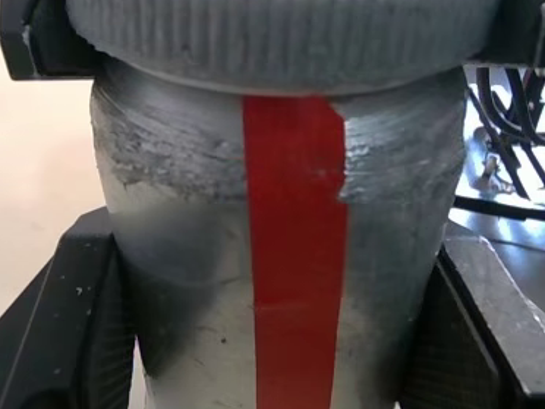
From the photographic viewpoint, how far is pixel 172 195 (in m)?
0.060

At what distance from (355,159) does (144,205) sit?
23 mm

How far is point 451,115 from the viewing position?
0.206 feet

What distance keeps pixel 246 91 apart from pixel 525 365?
3.9 centimetres

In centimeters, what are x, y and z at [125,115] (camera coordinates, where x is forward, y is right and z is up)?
(6.1, -1.6, 1.0)

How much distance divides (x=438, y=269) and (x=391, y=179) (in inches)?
0.75

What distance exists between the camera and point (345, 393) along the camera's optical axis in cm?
7.5

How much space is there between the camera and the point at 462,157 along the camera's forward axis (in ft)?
0.218

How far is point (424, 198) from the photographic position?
0.063 meters

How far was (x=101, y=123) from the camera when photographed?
0.064 meters

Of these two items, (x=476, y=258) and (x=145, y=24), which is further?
(x=476, y=258)

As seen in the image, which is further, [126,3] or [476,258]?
[476,258]

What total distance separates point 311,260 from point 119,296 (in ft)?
0.092

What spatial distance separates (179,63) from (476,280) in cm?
4.3

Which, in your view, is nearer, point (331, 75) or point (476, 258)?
point (331, 75)

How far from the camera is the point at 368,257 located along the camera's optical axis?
2.46 inches

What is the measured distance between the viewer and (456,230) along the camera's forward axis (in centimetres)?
7.9

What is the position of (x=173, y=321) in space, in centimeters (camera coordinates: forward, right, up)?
(7.0, -1.2, -1.4)

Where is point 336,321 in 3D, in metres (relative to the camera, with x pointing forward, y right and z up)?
(0.066, 0.007, -0.013)

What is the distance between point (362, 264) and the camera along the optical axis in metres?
0.063

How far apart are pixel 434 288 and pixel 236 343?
1.01 inches
